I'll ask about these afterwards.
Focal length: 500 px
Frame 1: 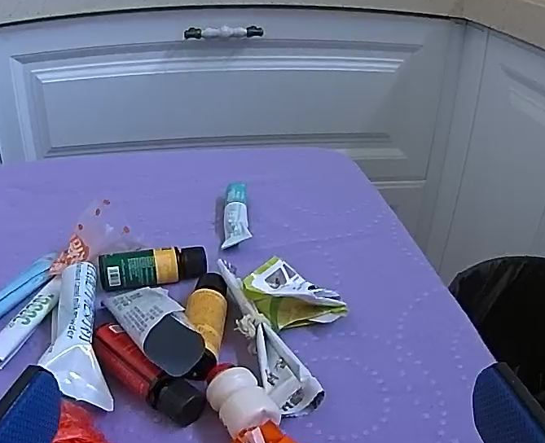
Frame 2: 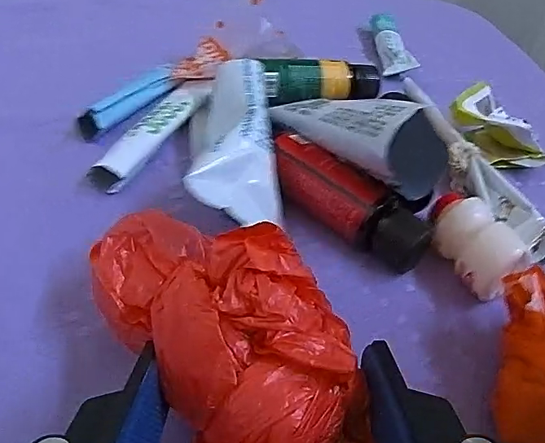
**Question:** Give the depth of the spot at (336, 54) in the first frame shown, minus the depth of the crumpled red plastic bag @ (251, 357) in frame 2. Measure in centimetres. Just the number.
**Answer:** 67.5

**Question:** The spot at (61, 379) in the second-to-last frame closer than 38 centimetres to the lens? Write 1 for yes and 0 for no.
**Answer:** 1

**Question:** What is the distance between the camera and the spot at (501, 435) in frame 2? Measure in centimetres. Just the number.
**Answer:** 12.2

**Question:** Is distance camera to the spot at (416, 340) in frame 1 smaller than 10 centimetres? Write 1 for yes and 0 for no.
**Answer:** 0

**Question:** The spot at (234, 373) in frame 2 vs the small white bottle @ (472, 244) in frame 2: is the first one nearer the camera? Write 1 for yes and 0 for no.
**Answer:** 1

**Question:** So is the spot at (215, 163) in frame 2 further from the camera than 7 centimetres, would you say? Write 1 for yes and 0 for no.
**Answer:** 1

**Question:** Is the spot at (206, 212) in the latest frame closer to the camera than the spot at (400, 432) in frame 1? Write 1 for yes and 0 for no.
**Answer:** 1

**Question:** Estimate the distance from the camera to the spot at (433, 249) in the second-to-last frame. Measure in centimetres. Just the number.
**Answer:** 98.2

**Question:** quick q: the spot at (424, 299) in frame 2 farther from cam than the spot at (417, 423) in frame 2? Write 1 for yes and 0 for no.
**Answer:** 1

